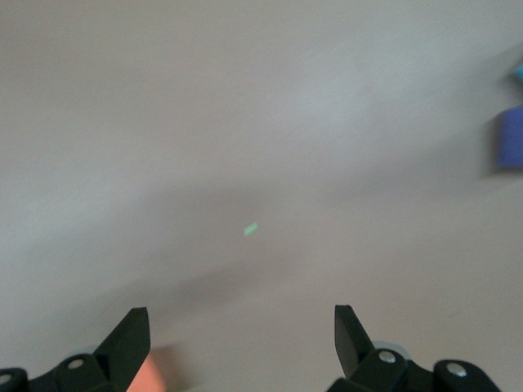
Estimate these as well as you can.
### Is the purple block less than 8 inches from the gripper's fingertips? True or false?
false

